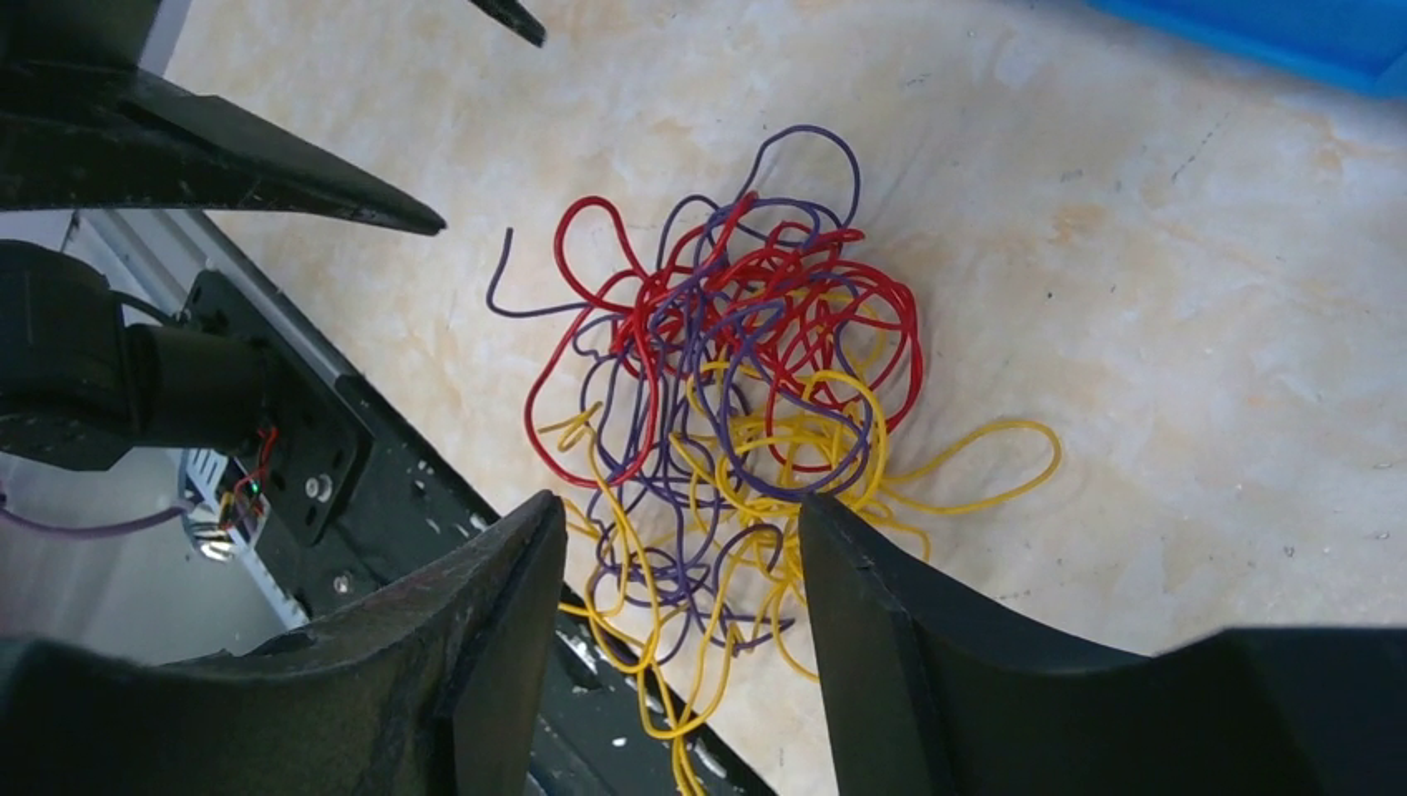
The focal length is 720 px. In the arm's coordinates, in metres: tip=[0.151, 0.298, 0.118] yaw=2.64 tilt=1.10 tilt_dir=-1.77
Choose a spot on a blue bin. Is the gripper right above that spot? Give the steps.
Blue bin: at (1336, 40)
Going straight down, the gripper lands at: (846, 504)
Offset right in the picture: about 0.128 m
Offset up in the picture: about 0.102 m
Picture right, in the arm's axes = (cos(yaw), sin(yaw)) = (cos(2.64), sin(2.64)) = (-0.877, 0.481)
Picture up, in the arm's axes = (-sin(yaw), cos(yaw)) = (-0.481, -0.877)
Move = offset right * picture right + offset up * picture up = 0.128 * (-0.877, 0.481) + 0.102 * (-0.481, -0.877) = (-0.161, -0.028) m
New position = tip + move = (0.151, 0.298) + (-0.161, -0.028) = (-0.010, 0.270) m
Distance to move = sqrt((-0.161)^2 + (-0.028)^2) = 0.163 m
Lined up (within 0.02 m)? 0.163 >= 0.02, so no
